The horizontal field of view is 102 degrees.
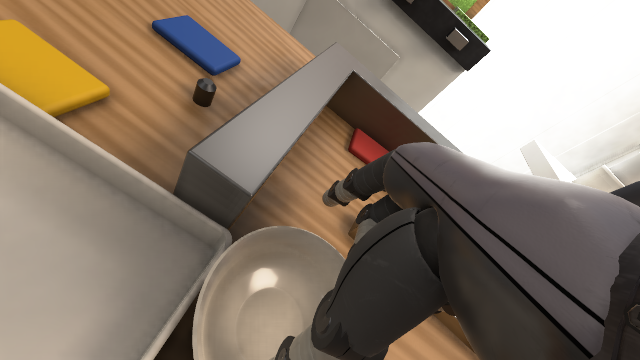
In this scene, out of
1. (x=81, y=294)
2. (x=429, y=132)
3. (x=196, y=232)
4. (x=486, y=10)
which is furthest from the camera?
(x=486, y=10)

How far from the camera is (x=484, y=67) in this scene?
1.893 meters

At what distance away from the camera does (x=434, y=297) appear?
0.071m

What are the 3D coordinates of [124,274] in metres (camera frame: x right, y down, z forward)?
(-0.101, 0.049, 0.134)

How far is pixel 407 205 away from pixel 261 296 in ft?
0.376

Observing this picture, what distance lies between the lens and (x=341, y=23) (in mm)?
1118

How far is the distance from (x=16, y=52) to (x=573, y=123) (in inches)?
107.42

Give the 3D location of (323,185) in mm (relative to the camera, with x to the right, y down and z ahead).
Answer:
(4, 6, 262)

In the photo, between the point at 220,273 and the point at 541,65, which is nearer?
the point at 220,273

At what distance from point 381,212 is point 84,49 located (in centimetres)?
24.9

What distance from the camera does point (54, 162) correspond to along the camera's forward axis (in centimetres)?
14.4

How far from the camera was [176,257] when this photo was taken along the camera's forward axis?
0.152m

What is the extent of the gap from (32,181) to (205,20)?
0.843 ft

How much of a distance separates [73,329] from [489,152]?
265.5 cm

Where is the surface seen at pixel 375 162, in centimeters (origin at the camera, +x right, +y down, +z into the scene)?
(3.0, -1.0, 14.2)

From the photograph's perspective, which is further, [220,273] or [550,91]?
[550,91]

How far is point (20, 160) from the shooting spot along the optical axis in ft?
0.449

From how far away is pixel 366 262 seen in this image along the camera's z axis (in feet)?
0.256

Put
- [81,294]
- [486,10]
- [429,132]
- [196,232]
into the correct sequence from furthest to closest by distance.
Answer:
1. [486,10]
2. [429,132]
3. [196,232]
4. [81,294]

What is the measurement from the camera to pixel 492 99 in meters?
1.998

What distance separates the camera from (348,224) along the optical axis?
9.87 inches

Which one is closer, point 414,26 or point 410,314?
point 410,314

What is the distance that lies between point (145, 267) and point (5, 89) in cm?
11.0
